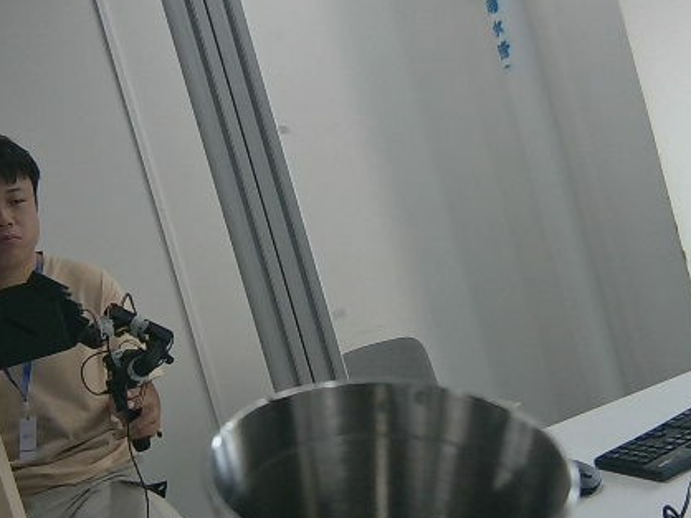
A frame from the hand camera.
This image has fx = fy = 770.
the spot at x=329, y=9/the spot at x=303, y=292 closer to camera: the spot at x=303, y=292
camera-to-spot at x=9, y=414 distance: 5.1 feet
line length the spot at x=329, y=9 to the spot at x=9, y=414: 6.0 feet
